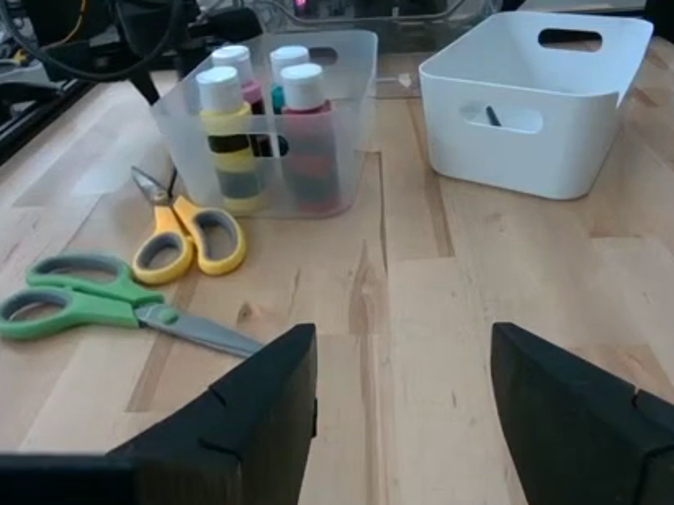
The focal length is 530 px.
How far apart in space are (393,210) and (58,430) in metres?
0.25

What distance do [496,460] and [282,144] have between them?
0.24m

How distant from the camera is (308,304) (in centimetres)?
31.3

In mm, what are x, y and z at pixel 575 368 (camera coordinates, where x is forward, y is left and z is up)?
(82, -38, -18)

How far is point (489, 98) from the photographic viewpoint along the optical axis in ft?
1.14

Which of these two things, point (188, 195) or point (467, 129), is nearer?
point (467, 129)

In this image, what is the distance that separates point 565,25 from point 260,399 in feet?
1.68

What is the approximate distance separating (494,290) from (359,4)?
495 millimetres

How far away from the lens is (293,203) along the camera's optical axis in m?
0.39

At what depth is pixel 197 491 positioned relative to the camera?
4.7 centimetres

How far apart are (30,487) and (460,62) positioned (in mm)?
454

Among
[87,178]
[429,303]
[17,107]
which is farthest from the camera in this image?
[17,107]

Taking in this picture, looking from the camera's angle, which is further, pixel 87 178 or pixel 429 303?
pixel 87 178

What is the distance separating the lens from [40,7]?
427 millimetres

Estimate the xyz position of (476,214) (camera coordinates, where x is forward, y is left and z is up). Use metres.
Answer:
(0.368, -0.098, 0.026)

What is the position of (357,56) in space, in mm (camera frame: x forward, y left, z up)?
(503, -20, 187)

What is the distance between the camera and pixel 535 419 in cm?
8.4

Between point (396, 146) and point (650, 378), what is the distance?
286mm

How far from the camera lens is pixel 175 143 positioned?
36.8 centimetres

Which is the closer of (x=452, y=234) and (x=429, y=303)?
(x=429, y=303)

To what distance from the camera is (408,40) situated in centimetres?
67.0

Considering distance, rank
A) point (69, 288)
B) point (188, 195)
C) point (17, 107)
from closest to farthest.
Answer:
point (69, 288)
point (188, 195)
point (17, 107)

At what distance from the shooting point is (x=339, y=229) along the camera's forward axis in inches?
14.60
